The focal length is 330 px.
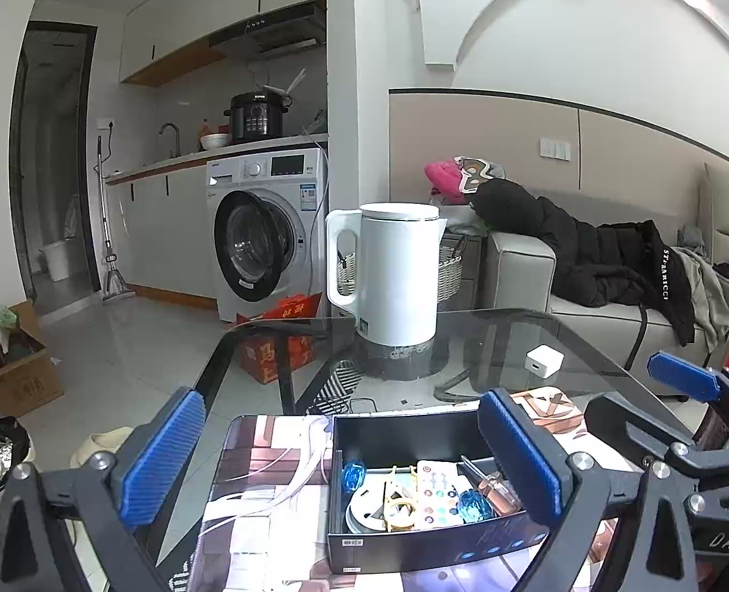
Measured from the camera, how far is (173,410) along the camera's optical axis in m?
0.079

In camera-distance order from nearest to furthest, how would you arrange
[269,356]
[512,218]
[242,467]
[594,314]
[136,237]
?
[242,467]
[269,356]
[594,314]
[512,218]
[136,237]

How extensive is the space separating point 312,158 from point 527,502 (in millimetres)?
1291

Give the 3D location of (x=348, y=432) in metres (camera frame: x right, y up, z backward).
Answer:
(-0.013, -0.121, -0.273)

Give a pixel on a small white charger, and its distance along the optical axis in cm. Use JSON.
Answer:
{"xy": [544, 361], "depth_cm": 44.1}

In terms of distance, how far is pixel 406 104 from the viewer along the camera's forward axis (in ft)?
4.953

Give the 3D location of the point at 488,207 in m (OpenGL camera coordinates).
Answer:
(0.461, 0.323, -1.123)

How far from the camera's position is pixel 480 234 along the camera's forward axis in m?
1.274

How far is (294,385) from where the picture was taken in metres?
0.435

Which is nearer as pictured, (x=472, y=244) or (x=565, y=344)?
(x=565, y=344)

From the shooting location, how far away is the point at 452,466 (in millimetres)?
280

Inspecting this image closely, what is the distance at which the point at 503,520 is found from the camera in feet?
0.532

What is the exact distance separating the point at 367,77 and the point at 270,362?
4.087 ft

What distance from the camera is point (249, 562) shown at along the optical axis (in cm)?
18.2

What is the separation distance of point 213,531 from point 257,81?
2234 mm

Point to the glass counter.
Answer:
(504, 334)

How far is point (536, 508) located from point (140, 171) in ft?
7.335

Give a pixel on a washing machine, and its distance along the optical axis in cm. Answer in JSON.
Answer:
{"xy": [265, 229], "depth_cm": 124.1}

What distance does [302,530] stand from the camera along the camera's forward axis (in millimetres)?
218

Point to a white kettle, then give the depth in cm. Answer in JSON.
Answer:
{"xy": [398, 275], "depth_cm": 50.9}

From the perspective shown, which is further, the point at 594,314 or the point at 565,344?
the point at 594,314
